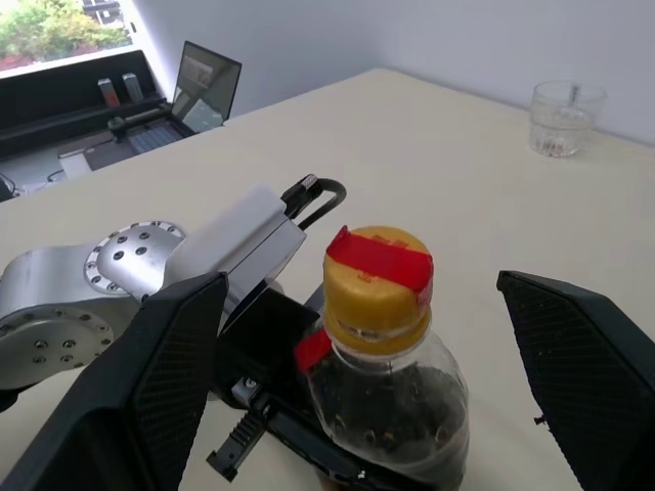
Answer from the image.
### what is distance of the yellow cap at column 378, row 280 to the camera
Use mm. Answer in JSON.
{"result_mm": 100}

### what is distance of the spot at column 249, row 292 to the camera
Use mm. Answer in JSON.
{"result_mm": 147}

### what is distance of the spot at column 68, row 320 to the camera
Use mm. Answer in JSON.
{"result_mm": 206}

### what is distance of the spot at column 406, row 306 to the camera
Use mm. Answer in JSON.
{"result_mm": 99}

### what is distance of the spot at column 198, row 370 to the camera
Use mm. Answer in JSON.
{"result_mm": 81}

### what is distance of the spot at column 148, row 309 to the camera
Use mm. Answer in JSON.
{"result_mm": 76}

